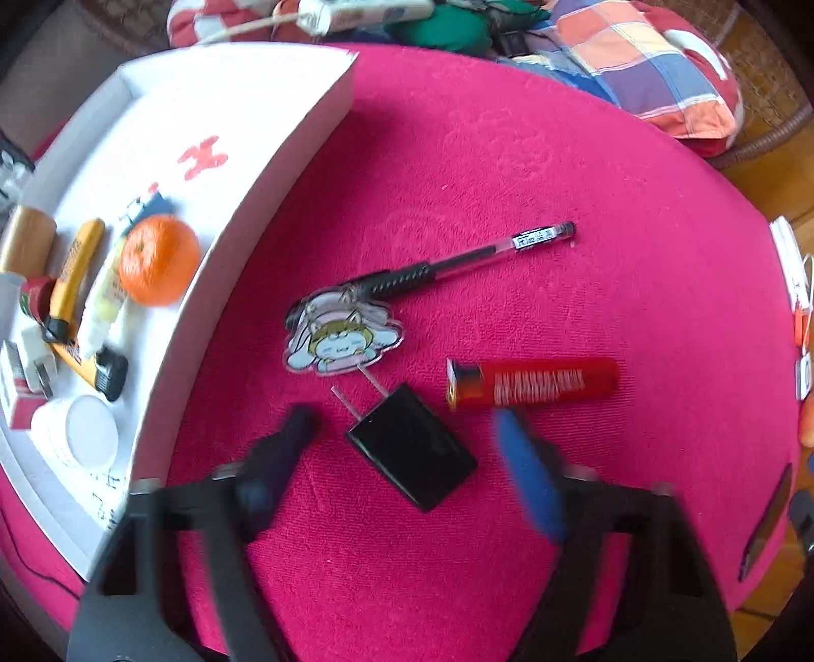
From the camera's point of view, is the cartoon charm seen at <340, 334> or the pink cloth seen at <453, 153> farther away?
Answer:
Looks like the pink cloth.
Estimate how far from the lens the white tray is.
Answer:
Estimated at 5.7 in.
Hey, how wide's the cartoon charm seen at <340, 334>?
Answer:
It's about 1.3 in across.
